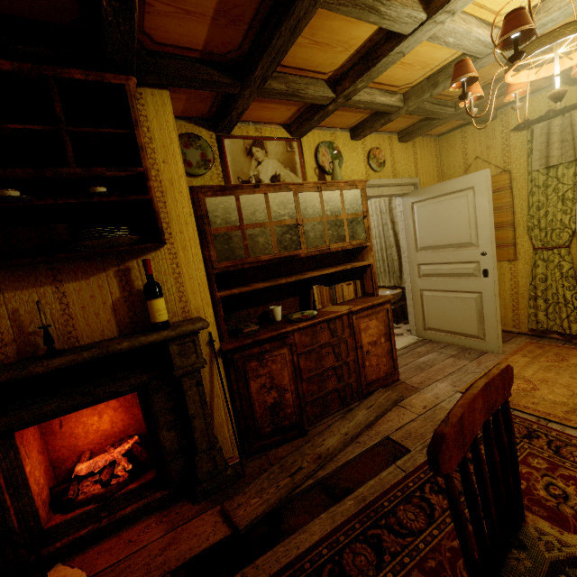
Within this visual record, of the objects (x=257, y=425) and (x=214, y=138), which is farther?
(x=214, y=138)

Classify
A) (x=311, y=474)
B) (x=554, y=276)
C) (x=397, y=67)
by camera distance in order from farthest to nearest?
(x=554, y=276)
(x=397, y=67)
(x=311, y=474)

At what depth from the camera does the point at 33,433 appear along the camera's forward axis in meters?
2.00

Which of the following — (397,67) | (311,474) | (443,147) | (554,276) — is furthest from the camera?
(443,147)

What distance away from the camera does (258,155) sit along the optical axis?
293 cm

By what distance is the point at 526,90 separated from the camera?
1.91m

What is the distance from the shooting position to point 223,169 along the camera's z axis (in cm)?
277

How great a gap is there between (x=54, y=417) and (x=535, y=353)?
4.50 metres

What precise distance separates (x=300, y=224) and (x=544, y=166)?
2.91 meters

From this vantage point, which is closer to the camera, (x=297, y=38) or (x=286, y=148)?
(x=297, y=38)

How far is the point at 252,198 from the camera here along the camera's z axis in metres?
2.41

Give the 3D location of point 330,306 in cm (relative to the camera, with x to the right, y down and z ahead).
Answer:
(44, 19, 302)

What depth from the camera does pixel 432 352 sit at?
3.79 metres

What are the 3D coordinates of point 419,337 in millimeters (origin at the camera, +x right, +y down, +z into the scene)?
(1945, 728, 4277)

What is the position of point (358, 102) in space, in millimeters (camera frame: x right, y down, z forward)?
(629, -1676, 2598)

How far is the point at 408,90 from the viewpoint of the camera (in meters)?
2.75

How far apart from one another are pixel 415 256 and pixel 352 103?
88.7 inches

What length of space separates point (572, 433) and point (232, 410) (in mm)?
2502

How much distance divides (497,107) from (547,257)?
1940 millimetres

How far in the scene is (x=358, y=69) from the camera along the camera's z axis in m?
2.18

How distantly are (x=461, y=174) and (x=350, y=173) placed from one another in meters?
1.83

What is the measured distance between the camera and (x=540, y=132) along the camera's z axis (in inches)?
125

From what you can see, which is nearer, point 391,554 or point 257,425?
point 391,554
